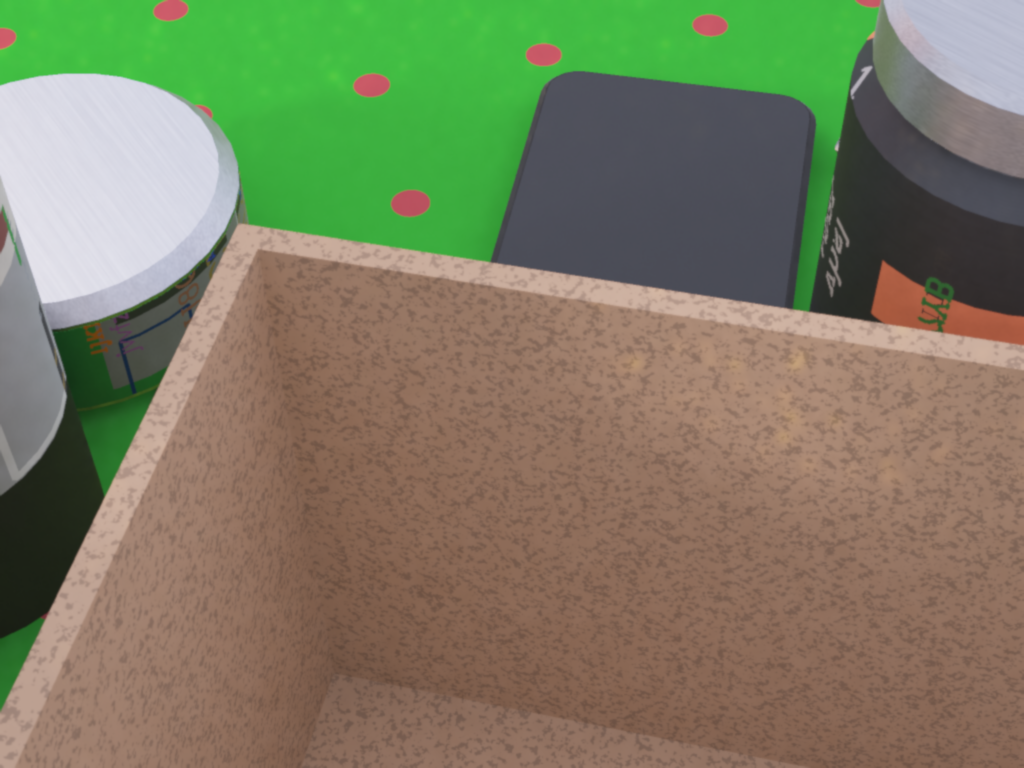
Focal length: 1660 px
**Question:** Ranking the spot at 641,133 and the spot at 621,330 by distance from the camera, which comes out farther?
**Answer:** The spot at 641,133, it's more distant.

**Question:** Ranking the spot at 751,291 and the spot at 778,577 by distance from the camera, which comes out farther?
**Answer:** The spot at 751,291, it's more distant.

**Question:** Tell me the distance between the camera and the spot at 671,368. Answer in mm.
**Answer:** The camera is 238 millimetres from the spot at 671,368.

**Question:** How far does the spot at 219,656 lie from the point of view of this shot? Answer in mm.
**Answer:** That's 253 millimetres.

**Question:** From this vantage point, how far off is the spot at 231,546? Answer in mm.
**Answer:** 250 millimetres from the camera.

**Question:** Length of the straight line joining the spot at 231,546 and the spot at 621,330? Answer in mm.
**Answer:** It comes to 68 millimetres.

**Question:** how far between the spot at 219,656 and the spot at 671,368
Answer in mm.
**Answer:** I'd say 82 millimetres.

